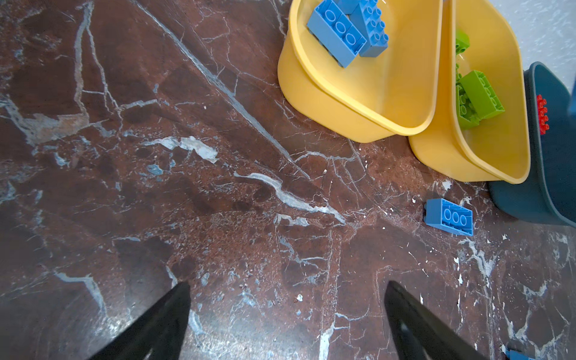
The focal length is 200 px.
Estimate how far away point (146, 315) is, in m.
0.072
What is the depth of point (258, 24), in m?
0.215
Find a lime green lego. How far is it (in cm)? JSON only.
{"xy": [463, 40], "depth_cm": 30.9}
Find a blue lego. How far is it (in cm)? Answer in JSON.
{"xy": [364, 16], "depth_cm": 25.0}
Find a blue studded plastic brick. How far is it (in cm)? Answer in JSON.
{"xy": [331, 26], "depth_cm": 22.9}
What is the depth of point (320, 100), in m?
0.176
